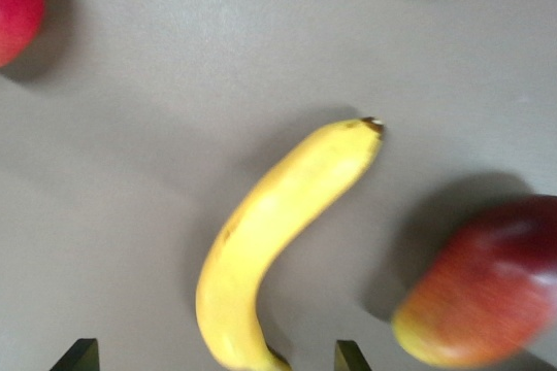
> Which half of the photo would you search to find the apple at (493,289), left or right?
Right.
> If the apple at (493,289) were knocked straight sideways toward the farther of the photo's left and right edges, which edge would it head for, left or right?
Left.
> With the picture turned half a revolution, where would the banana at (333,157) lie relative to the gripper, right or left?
Left.
